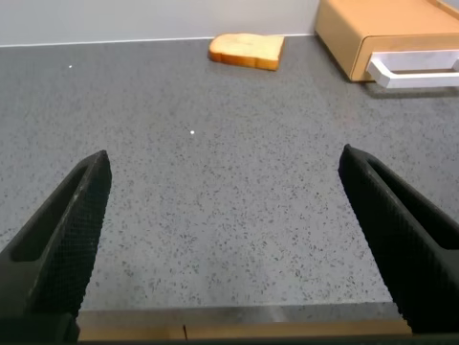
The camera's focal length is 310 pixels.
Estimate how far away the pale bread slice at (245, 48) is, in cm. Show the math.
Physical size: about 12.9 cm
Endpoints: (211, 43), (279, 53)
Size in the image = sqrt((279 - 211)^2 + (53 - 43)^2) = 69 px
Depth = focal length * physical size / size in the image = 310 * 12.9 / 69 = 58.0 cm
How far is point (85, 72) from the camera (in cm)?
56.2
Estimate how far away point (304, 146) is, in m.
0.399
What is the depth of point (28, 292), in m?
0.063
